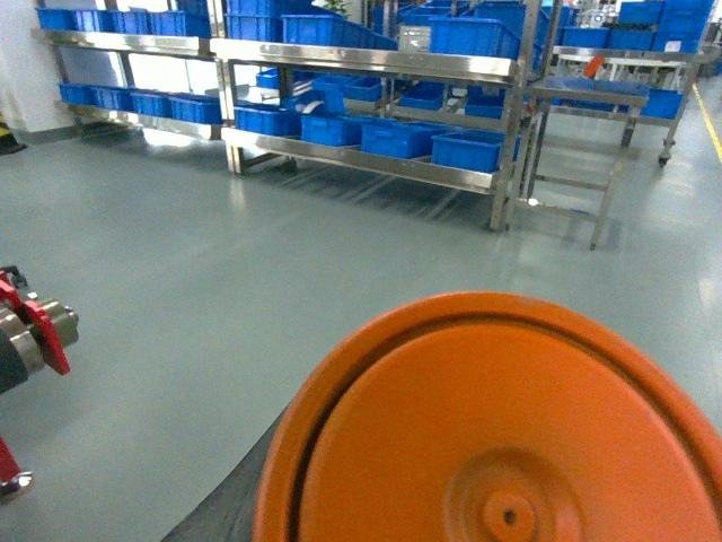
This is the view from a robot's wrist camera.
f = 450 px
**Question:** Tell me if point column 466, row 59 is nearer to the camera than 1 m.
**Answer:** No.

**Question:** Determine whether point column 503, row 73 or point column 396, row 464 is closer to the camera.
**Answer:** Point column 396, row 464.

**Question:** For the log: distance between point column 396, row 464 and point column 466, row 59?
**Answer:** 2.31 m.

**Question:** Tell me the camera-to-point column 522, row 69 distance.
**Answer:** 2.12 m.

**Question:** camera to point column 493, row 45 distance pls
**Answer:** 2.04 m.

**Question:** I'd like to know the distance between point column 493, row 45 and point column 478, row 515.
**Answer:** 2.30 m.

